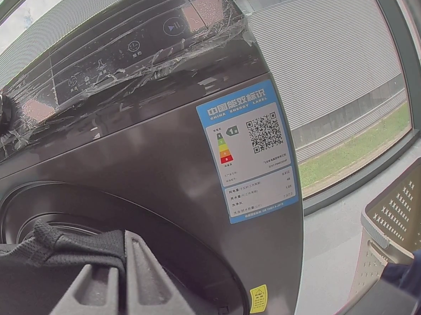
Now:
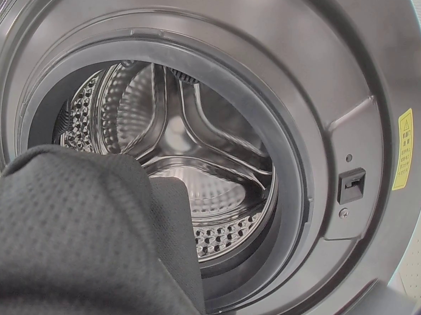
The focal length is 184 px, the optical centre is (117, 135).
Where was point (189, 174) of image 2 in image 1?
hidden
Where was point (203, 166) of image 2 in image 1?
hidden
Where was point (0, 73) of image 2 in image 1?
[0, 207]
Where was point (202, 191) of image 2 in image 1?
hidden
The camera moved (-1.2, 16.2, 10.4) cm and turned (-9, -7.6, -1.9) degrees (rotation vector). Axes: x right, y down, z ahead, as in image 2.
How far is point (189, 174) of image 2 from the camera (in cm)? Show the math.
Match in image 1: hidden, so can't triangulate
Depth ≈ 42.7 cm
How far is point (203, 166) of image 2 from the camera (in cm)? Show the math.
Match in image 1: hidden, so can't triangulate
Depth ≈ 40.3 cm
